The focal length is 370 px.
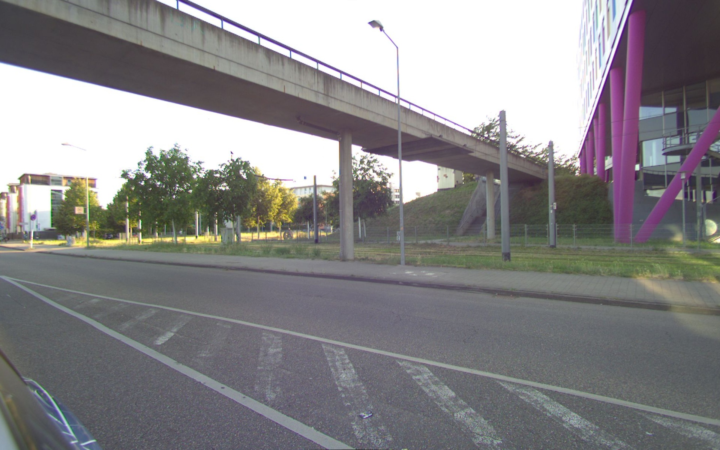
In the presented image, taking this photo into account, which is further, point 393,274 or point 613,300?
point 393,274

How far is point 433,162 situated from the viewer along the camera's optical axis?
87.5 ft

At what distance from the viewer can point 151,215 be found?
2837 cm

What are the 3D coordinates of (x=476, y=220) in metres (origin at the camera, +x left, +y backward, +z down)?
(-13.40, -40.98, -0.36)

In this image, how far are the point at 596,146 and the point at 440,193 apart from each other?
16.8 meters

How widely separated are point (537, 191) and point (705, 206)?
1399 centimetres

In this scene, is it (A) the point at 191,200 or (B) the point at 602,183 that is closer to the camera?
(A) the point at 191,200

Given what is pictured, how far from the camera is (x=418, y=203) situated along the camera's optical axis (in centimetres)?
4600

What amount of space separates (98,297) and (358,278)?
21.8 ft

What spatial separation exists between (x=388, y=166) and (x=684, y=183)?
827 inches

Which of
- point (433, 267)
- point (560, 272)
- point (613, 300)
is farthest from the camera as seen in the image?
point (433, 267)

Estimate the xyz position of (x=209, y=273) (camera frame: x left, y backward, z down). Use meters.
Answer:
(5.42, -13.95, 1.79)

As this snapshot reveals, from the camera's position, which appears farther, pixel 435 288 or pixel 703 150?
pixel 703 150

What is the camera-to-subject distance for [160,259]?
1983cm

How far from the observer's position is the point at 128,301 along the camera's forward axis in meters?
8.04

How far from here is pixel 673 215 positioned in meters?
28.2

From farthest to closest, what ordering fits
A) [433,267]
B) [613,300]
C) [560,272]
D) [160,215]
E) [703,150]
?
[160,215] → [703,150] → [433,267] → [560,272] → [613,300]

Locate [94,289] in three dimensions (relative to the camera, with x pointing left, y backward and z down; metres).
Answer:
(6.74, -9.71, 1.67)

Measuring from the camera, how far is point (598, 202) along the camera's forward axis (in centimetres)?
3205

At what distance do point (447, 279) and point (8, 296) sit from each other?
1090 centimetres

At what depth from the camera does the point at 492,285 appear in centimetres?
963

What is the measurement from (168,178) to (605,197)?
117 ft

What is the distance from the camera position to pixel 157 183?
28.3 metres
